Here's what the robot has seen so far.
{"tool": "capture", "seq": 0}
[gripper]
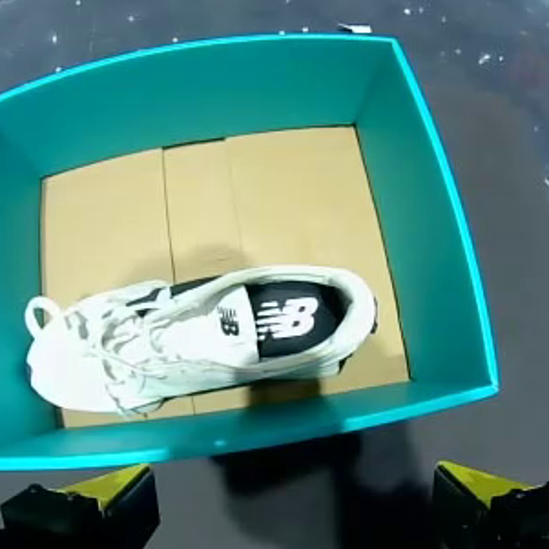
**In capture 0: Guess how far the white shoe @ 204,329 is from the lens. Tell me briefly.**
About 26.1 centimetres.

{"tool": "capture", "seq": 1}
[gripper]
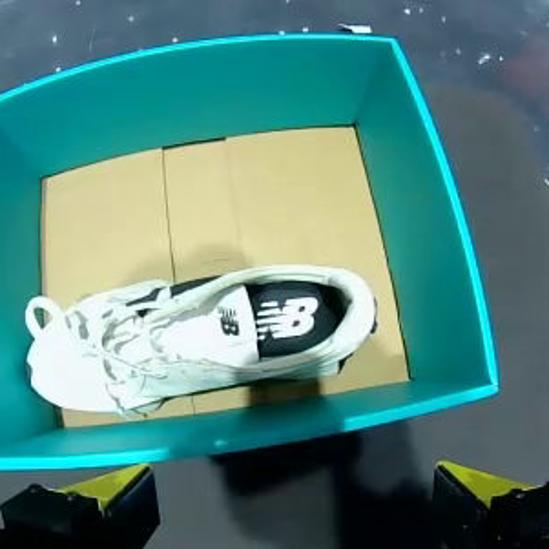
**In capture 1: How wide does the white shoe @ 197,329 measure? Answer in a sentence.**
I'd estimate 7.7 centimetres.

